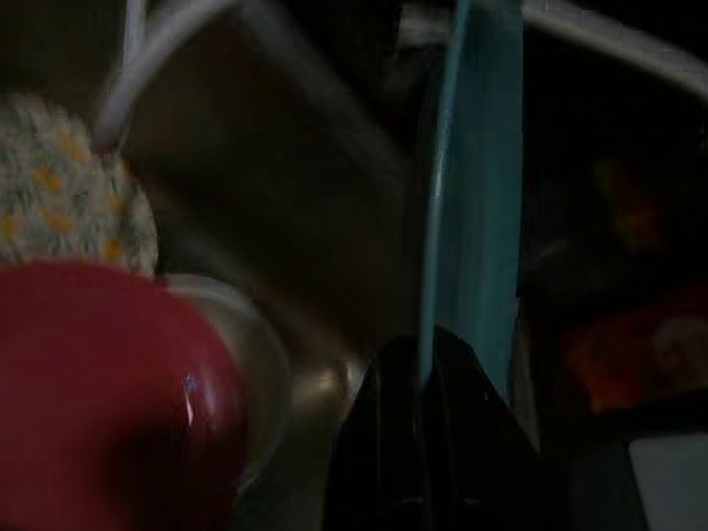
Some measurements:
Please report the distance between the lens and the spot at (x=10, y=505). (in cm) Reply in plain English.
I'd say 27.7 cm.
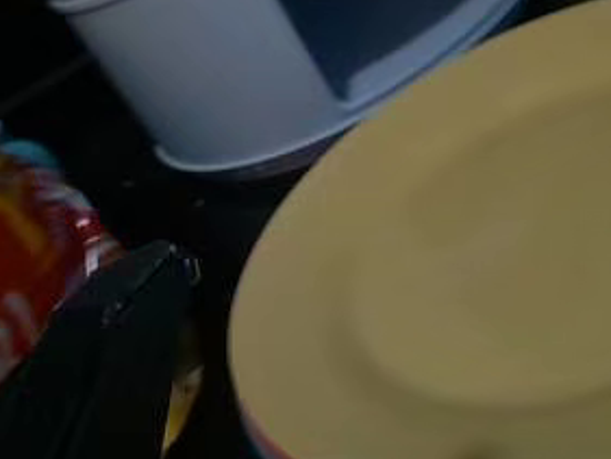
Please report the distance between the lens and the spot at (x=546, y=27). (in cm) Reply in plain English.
I'd say 34.6 cm.
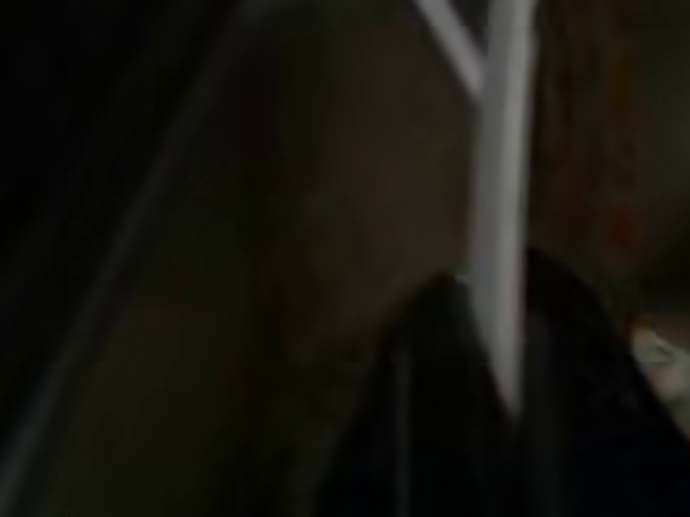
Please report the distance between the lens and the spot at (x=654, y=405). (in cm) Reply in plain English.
I'd say 7.9 cm.
